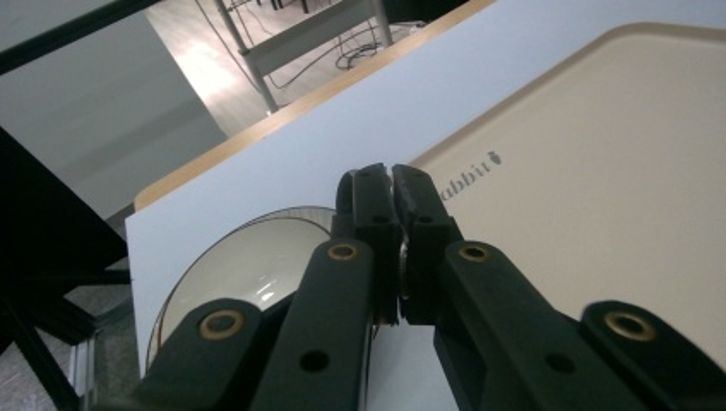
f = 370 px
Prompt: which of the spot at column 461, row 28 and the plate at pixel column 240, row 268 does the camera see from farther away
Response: spot at column 461, row 28

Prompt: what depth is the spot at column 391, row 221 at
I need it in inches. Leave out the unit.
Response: 3

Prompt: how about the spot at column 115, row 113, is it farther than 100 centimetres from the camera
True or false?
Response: true

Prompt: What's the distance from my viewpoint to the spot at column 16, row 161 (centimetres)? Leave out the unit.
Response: 105

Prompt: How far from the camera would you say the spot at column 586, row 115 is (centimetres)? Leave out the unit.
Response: 34

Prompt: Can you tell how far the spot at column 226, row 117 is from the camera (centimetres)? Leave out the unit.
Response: 243

